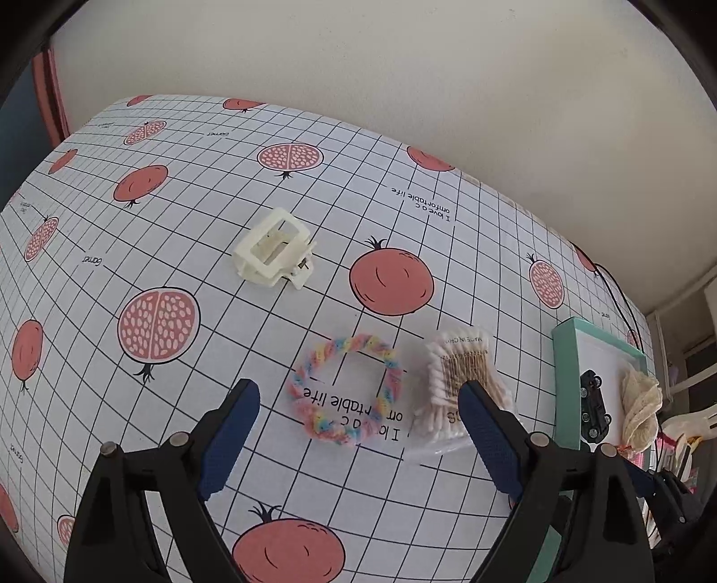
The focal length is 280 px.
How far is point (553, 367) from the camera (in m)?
0.216
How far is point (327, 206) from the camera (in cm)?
23.6
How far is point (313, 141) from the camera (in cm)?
28.0
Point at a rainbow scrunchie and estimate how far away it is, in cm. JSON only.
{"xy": [322, 428], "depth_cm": 14.1}
